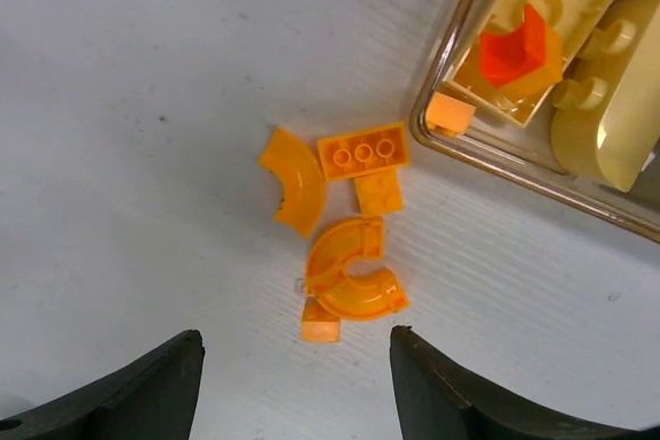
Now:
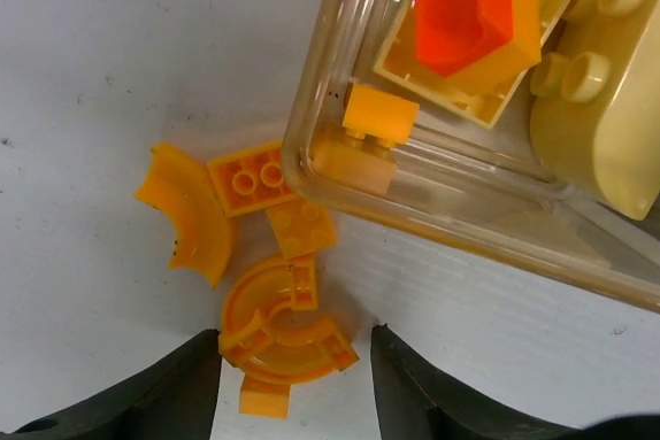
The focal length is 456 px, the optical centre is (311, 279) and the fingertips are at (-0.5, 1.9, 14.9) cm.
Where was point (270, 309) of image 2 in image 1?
[346, 257]
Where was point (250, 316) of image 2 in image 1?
[331, 261]
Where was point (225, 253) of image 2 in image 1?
[318, 211]
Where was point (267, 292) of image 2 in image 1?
[345, 244]
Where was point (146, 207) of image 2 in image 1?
[263, 170]
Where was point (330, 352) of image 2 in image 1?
[389, 297]
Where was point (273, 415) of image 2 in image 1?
[331, 342]
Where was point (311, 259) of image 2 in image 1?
[382, 221]
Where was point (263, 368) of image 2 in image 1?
[334, 304]
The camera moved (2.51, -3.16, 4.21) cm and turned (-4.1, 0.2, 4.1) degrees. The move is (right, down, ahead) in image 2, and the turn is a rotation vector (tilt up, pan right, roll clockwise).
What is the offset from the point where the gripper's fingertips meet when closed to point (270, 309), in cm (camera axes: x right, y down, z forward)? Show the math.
Match in image 1: (346, 257)
Lens distortion: small
Corrected for the turn = (346, 257) rotated by (4.1, -0.2, -4.1) degrees = (342, 222)
Parallax in y = 222 − 309 = -87 px
Pixels from centre = 222 − 279 = -57 px
Depth = (focal length × move down − pixels from centre × move ahead) / parallax = (456 × (-3.16) − (-57) × 4.21) / (-87) = (-1440.96 − (-239.97)) / (-87) = -1200.99 / (-87) = 13.8 cm
Right of the camera = (x − centre x) × depth / focal length = (270 − 311) × 13.8 / 456 = -1.2 cm
Down from the camera = (y − centre y) × depth / focal length = (309 − 279) × 13.8 / 456 = 0.9 cm
Offset = (right, down, depth) − fingertips = (-1.2, 0.9, 13.8) − (-0.5, 1.9, 14.9) = (-0.7, -1.0, -1.1) cm
Would closing now pinch that exact spot? maybe
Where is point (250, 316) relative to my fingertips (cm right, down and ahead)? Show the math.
Match in image 1: (331, 261)
Lens distortion: small
Corrected for the turn = (331, 261) rotated by (4.1, -0.2, -4.1) degrees = (327, 227)
Parallax in y = 227 − 316 = -89 px
Pixels from centre = 227 − 279 = -52 px
Depth = (focal length × move down − pixels from centre × move ahead) / parallax = (456 × (-3.16) − (-52) × 4.21) / (-89) = (-1440.96 − (-218.92)) / (-89) = -1222.04 / (-89) = 13.7 cm
Right of the camera = (x − centre x) × depth / focal length = (250 − 311) × 13.7 / 456 = -1.8 cm
Down from the camera = (y − centre y) × depth / focal length = (316 − 279) × 13.7 / 456 = 1.1 cm
Offset = (right, down, depth) − fingertips = (-1.8, 1.1, 13.7) − (-0.5, 1.9, 14.9) = (-1.3, -0.8, -1.2) cm
Would closing now pinch that exact spot? maybe
